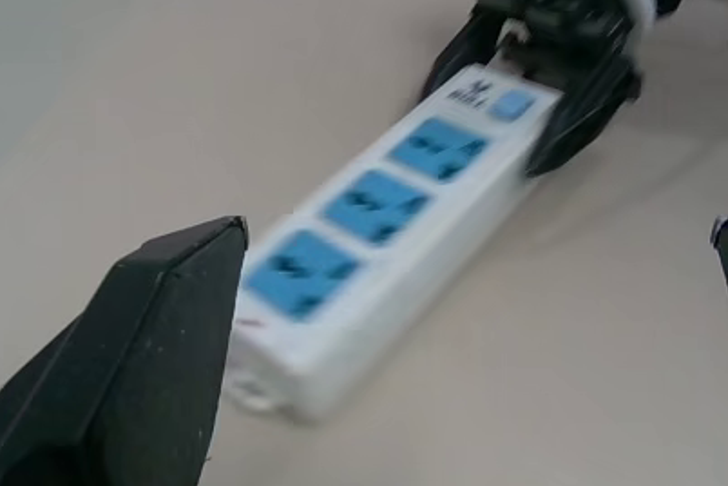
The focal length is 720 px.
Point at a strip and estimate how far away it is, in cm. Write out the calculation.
Position in the image: (383, 236)
Endpoints: (335, 177), (448, 284)
Size in pixels = √((448 - 335)² + (284 - 177)²) = 156 px
Actual size ≈ 6.4 cm
Depth = focal length × actual size / size in pixels = 720 × 6.4 / 156 = 29.5 cm
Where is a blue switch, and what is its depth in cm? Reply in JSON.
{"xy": [513, 104], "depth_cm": 32.4}
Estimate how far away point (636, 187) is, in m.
0.324
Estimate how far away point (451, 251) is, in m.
0.284
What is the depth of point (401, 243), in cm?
27.1
